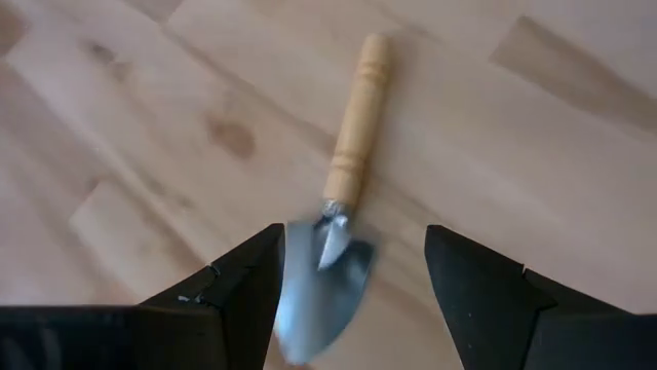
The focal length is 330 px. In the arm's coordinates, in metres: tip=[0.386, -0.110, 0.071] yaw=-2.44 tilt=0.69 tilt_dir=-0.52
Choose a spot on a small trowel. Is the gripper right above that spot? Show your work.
Small trowel: at (334, 261)
Where the gripper would land: (385, 260)
Error right in the image ≈ -0.026 m
Error up in the image ≈ 0.000 m
Image right, in the arm's axes = (cos(yaw), sin(yaw)) = (cos(-2.44), sin(-2.44)) = (-0.764, -0.645)
Image up, in the arm's axes = (-sin(yaw), cos(yaw)) = (0.645, -0.764)
Move = error right × image right + error up × image up = -0.026 × (-0.764, -0.645) + 0.000 × (0.645, -0.764) = (0.020, 0.017) m
Target = tip + move = (0.386, -0.110) + (0.020, 0.017) = (0.406, -0.093) m
Length of the move = √(0.020² + 0.017²) = 0.026 m
Lined up (within 0.02 m)? 0.026 ≥ 0.02, so no
